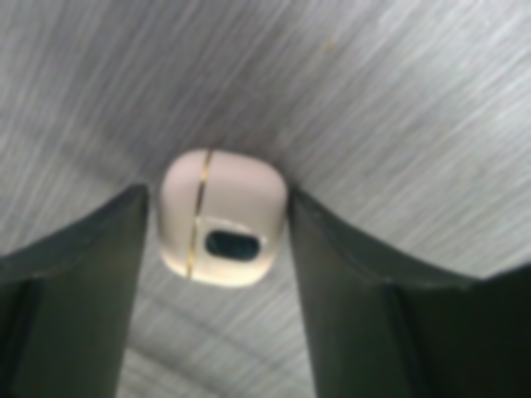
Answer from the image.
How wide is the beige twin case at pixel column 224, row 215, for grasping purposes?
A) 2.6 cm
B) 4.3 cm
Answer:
B) 4.3 cm
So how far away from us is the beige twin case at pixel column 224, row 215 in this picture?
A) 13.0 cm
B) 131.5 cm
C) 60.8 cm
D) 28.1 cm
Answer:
A) 13.0 cm
